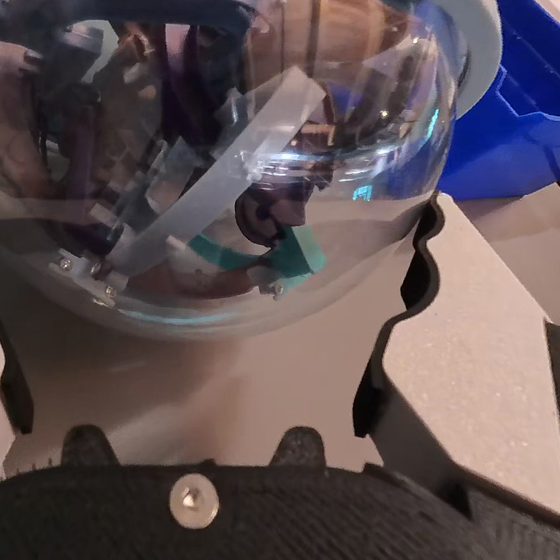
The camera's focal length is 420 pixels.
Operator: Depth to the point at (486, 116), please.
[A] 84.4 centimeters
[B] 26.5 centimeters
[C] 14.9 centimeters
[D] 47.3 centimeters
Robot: [B]
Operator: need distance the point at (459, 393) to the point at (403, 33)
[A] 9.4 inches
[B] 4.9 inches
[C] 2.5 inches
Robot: [C]
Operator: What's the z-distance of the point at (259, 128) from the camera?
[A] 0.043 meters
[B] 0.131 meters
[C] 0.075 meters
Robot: [C]
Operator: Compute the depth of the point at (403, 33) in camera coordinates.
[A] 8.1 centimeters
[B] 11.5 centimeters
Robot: [A]
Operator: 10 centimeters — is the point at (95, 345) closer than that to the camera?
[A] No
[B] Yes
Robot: [A]
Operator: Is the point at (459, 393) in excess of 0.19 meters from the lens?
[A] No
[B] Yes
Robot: [A]
